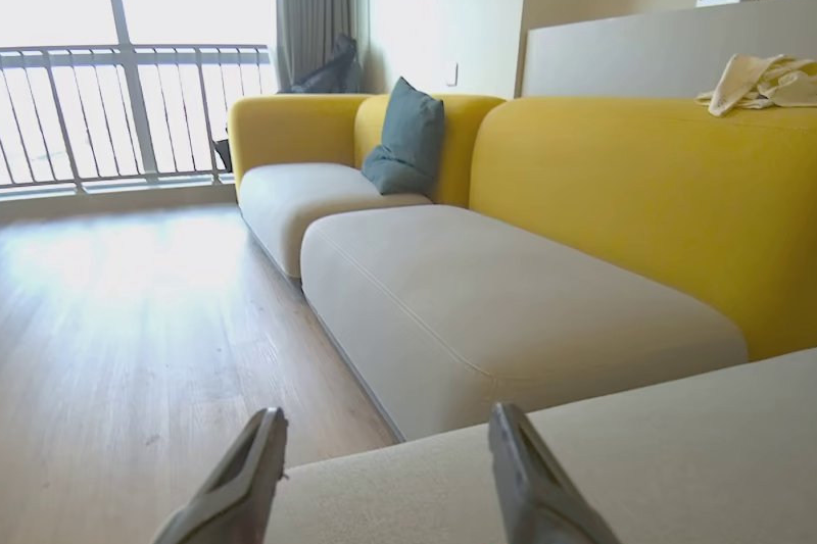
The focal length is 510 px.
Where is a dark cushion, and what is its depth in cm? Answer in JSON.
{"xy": [398, 166], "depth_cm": 178.2}
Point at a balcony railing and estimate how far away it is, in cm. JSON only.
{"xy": [85, 117], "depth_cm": 309.8}
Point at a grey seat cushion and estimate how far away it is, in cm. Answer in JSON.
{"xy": [807, 480], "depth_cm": 46.1}
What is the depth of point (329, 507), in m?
0.45
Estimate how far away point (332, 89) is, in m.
3.10
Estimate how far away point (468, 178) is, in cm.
169.2
